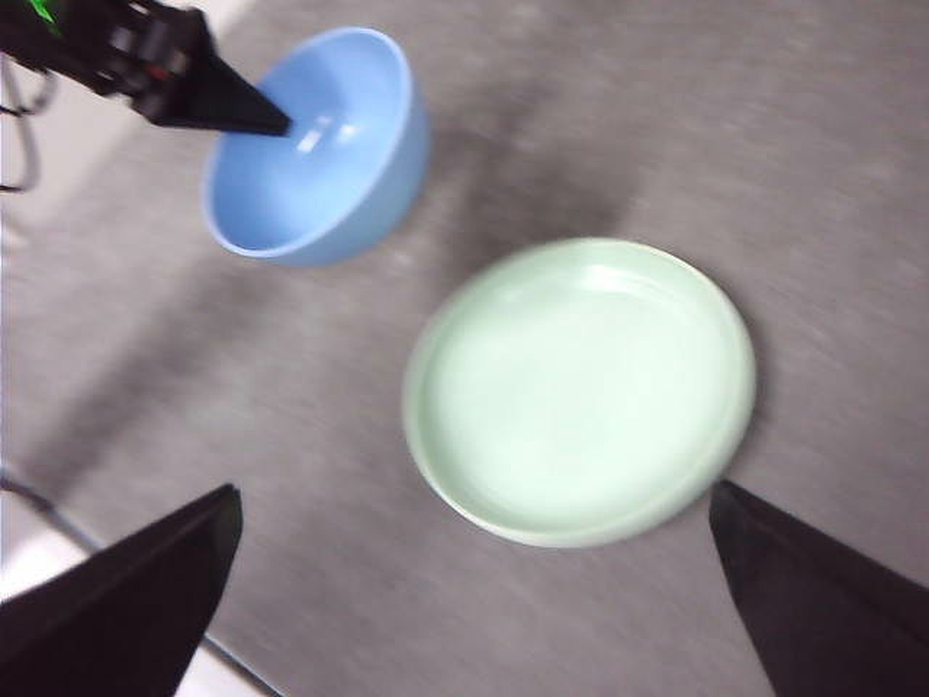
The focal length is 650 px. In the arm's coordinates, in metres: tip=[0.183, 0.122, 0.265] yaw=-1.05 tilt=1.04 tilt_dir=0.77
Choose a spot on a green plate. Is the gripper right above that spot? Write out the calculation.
Green plate: pixel (578, 398)
Going straight down, the gripper lands at: (671, 693)
Offset right in the image ≈ -0.027 m
Offset up in the image ≈ 0.157 m
Image right, in the arm's axes = (cos(yaw), sin(yaw)) = (cos(-1.05), sin(-1.05)) = (0.498, -0.867)
Image up, in the arm's axes = (-sin(yaw), cos(yaw)) = (0.867, 0.498)
Move = offset right × image right + offset up × image up = -0.027 × (0.498, -0.867) + 0.157 × (0.867, 0.498) = (0.123, 0.102) m
Target = tip + move = (0.183, 0.122) + (0.123, 0.102) = (0.306, 0.224) m
Length of the move = √(0.123² + 0.102²) = 0.160 m
Lined up (within 0.02 m)? 0.160 ≥ 0.02, so no
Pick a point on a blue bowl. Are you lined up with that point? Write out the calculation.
Blue bowl: pixel (311, 195)
Going straight down, the gripper lands at: (671, 693)
Offset right in the image ≈ -0.174 m
Offset up in the image ≈ 0.290 m
Image right, in the arm's axes = (cos(yaw), sin(yaw)) = (cos(-1.05), sin(-1.05)) = (0.498, -0.867)
Image up, in the arm's axes = (-sin(yaw), cos(yaw)) = (0.867, 0.498)
Move = offset right × image right + offset up × image up = -0.174 × (0.498, -0.867) + 0.290 × (0.867, 0.498) = (0.165, 0.295) m
Target = tip + move = (0.183, 0.122) + (0.165, 0.295) = (0.348, 0.417) m
Length of the move = √(0.165² + 0.295²) = 0.338 m
Lined up (within 0.02 m)? 0.338 ≥ 0.02, so no
